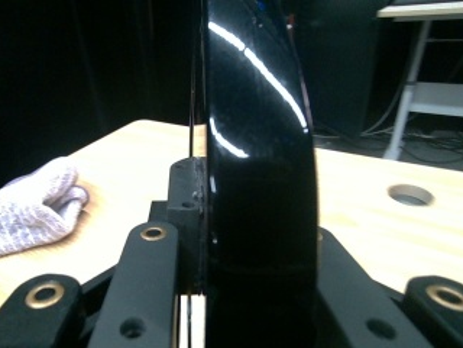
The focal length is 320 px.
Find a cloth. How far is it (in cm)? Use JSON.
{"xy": [25, 218], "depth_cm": 36.4}
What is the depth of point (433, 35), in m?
1.359
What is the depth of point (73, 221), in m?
0.393
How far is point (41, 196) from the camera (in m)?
0.363
